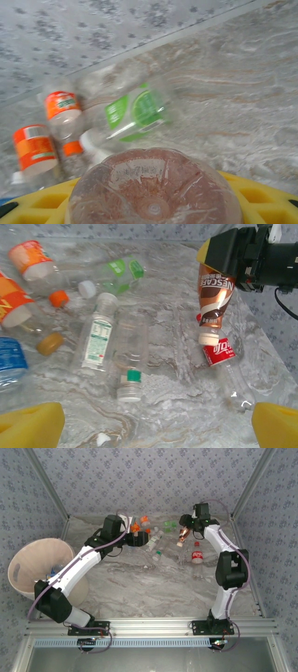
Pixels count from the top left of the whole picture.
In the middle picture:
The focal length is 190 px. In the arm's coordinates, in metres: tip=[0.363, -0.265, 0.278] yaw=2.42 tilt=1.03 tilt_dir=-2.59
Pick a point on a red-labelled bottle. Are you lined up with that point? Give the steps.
Red-labelled bottle: pixel (218, 353)
Going straight down, the gripper lands at: (86, 437)
Gap right in the image ≈ 0.242 m
Gap up in the image ≈ 0.167 m
Image right, in the arm's axes = (cos(yaw), sin(yaw)) = (cos(2.42), sin(2.42)) = (-0.751, 0.661)
Image up, in the arm's axes = (-sin(yaw), cos(yaw)) = (-0.661, -0.751)
Move = gap right × image right + gap up × image up = 0.242 × (-0.751, 0.661) + 0.167 × (-0.661, -0.751) = (-0.292, 0.035) m
Goal = tip + move = (0.363, -0.265) + (-0.292, 0.035) = (0.071, -0.230) m
Length of the move = √((-0.292)² + 0.035²) = 0.294 m
Lined up (within 0.02 m)? 0.294 ≥ 0.02, so no
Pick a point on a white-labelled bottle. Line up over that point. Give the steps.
White-labelled bottle: pixel (99, 339)
Going straight down, the gripper lands at: (86, 437)
Gap right in the image ≈ -0.011 m, after correcting for the viewing angle (in raw pixels, the point is right of the landing spot)
Gap up in the image ≈ 0.138 m
Image right, in the arm's axes = (cos(yaw), sin(yaw)) = (cos(2.42), sin(2.42)) = (-0.751, 0.661)
Image up, in the arm's axes = (-sin(yaw), cos(yaw)) = (-0.661, -0.751)
Move = gap right × image right + gap up × image up = -0.011 × (-0.751, 0.661) + 0.138 × (-0.661, -0.751) = (-0.083, -0.111) m
Goal = tip + move = (0.363, -0.265) + (-0.083, -0.111) = (0.280, -0.376) m
Length of the move = √((-0.083)² + (-0.111)²) = 0.139 m
Lined up before the move (within 0.02 m)? 0.139 ≥ 0.02, so no
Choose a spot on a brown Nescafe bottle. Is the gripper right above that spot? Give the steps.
Brown Nescafe bottle: pixel (215, 301)
Going straight down, the gripper lands at: (86, 437)
Gap right in the image ≈ 0.141 m
Gap up in the image ≈ 0.187 m
Image right, in the arm's axes = (cos(yaw), sin(yaw)) = (cos(2.42), sin(2.42)) = (-0.751, 0.661)
Image up, in the arm's axes = (-sin(yaw), cos(yaw)) = (-0.661, -0.751)
Move = gap right × image right + gap up × image up = 0.141 × (-0.751, 0.661) + 0.187 × (-0.661, -0.751) = (-0.229, -0.047) m
Goal = tip + move = (0.363, -0.265) + (-0.229, -0.047) = (0.134, -0.312) m
Length of the move = √((-0.229)² + (-0.047)²) = 0.234 m
Lined up (within 0.02 m)? 0.234 ≥ 0.02, so no
